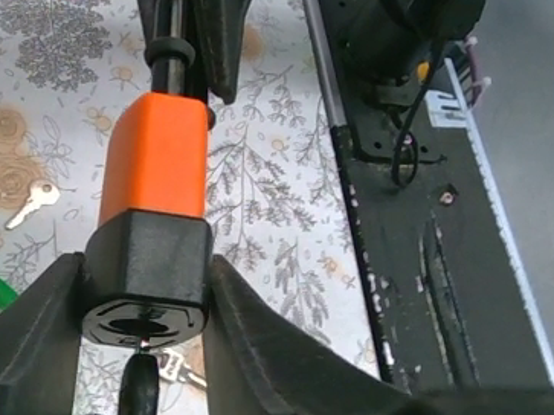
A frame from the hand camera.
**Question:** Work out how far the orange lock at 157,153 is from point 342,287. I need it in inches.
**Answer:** Around 13.8in.

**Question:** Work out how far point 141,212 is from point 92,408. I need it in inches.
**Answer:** Around 10.9in.

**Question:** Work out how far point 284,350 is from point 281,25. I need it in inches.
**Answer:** Around 19.3in.

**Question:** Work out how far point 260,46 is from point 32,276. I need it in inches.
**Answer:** Around 10.4in.

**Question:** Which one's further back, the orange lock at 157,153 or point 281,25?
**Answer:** Point 281,25 is deeper.

